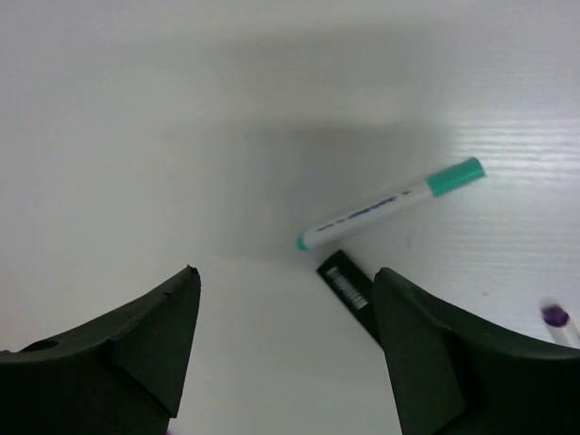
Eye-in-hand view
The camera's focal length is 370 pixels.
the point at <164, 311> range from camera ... 10.5 cm.
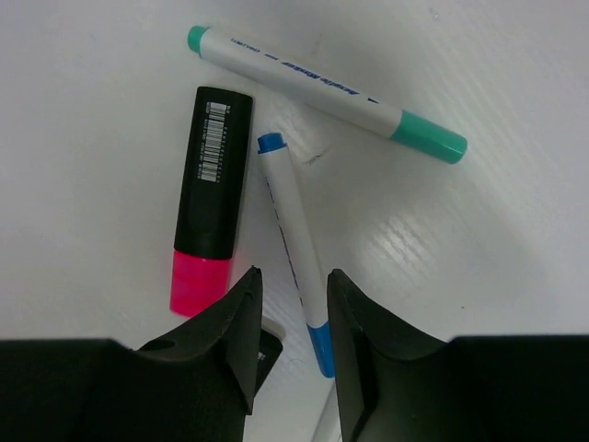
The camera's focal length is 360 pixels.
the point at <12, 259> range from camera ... 18.8 cm.
